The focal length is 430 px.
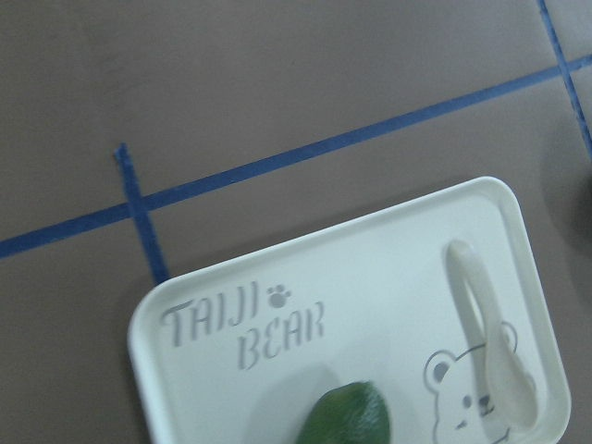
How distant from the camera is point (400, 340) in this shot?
33.1cm

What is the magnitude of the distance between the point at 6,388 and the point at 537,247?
41.4 cm

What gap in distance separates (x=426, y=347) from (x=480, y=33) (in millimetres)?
278

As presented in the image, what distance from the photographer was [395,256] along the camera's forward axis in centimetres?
33.7

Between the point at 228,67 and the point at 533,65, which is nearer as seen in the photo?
the point at 228,67

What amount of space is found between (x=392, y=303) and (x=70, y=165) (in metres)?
0.246

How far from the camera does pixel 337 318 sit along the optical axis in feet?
1.030

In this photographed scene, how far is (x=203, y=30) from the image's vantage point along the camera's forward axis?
30.4 centimetres

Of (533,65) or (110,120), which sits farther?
(533,65)

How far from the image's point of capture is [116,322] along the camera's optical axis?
10.60 inches

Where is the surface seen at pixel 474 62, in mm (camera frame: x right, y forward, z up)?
(158, 379, 143)

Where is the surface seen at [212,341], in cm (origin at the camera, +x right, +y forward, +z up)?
(-5.5, 28.2, -7.7)

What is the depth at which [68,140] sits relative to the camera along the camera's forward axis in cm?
27.0

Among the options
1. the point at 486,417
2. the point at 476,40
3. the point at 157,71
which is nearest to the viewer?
the point at 157,71

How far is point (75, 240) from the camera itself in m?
0.266

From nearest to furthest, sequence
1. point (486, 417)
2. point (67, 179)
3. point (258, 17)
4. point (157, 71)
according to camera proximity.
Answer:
point (67, 179)
point (157, 71)
point (258, 17)
point (486, 417)

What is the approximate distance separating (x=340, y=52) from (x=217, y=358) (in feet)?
0.806

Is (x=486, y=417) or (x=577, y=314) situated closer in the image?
(x=486, y=417)

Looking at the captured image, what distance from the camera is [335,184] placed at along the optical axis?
32.6cm

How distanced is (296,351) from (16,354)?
0.172 m

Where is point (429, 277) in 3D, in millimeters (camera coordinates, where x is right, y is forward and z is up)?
(107, 346, -42)

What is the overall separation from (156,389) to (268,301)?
3.53 inches

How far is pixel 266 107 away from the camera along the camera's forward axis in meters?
0.314
